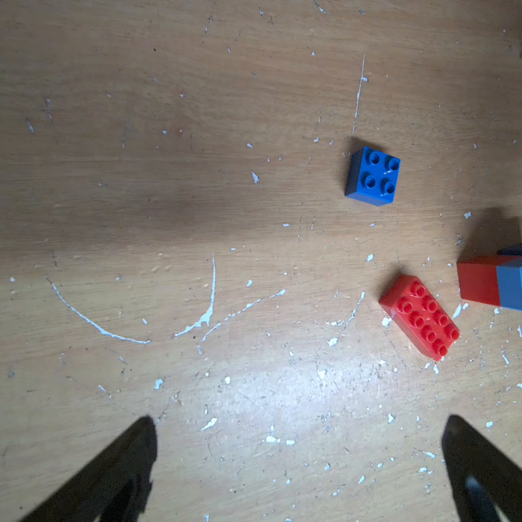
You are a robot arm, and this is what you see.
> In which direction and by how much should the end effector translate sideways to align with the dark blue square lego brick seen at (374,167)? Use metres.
0.064 m to the right
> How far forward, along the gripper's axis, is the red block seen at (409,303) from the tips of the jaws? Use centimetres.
13.0 cm
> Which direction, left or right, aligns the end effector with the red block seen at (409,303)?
Right
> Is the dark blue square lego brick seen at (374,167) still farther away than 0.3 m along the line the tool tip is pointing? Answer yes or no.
No
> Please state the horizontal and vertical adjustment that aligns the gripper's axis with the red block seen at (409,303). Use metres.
0.096 m to the right; 0.044 m down
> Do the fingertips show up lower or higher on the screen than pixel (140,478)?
Higher
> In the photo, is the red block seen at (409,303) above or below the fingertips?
Above
